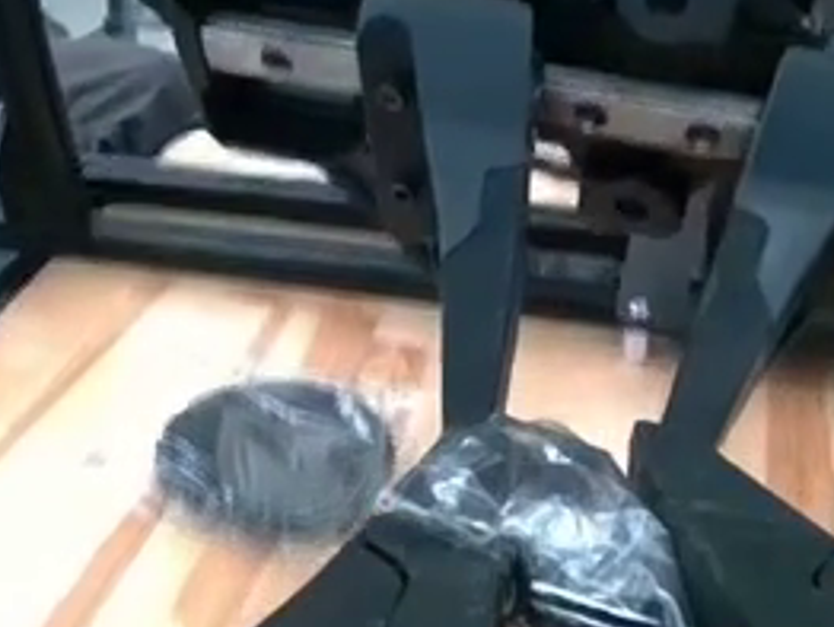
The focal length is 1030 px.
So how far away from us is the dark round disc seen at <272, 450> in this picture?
Maybe 40.1 cm.
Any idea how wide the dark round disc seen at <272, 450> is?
That'd be about 9.3 cm.
